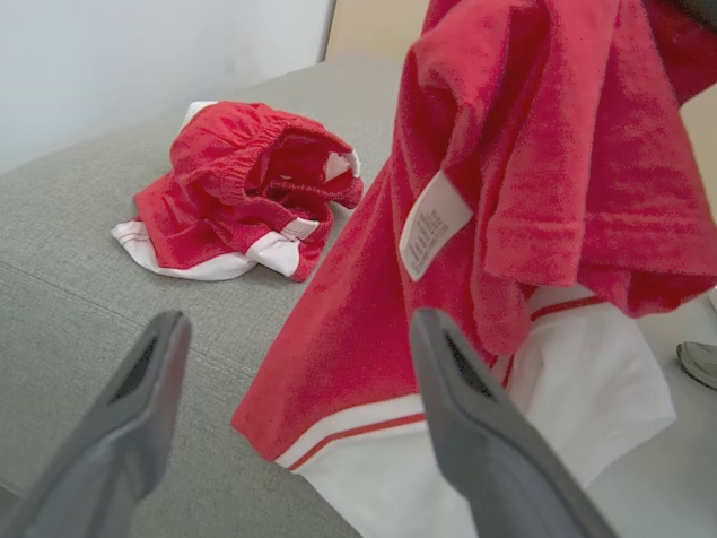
Query: i need the depth for the point at (512, 467)
Use a full sentence.
Result: The point at (512, 467) appears at a camera distance of 7.3 centimeters.
Query: Out of the point at (193, 513) and the point at (10, 109), which is closer in? Use a full sentence.
Result: The nearer to the camera, of the point at (193, 513) and the point at (10, 109), is the point at (193, 513).
Query: Pick the farther one: the point at (149, 361) or the point at (678, 514). Use a full sentence.
Result: Between the point at (149, 361) and the point at (678, 514), the one lying at greater depth is the point at (678, 514).
Query: From the point at (206, 401), how far is the point at (512, 467)? Use a full sentence.
Result: The estimated distance from the point at (512, 467) to the point at (206, 401) is 30.3 centimeters.
Query: Range to the point at (80, 253)? Tell me briefly.
Result: The depth of the point at (80, 253) is 38.2 centimeters.
Query: Please tell me the depth of the point at (206, 401) as seen from the camera. Use a full sentence.
Result: Looking through the camera, the point at (206, 401) is about 34.5 centimeters away.
Query: So how far is the point at (149, 361) from the point at (678, 514)? Use a full sentence.
Result: The segment joining the point at (149, 361) and the point at (678, 514) has a length of 88.5 centimeters.
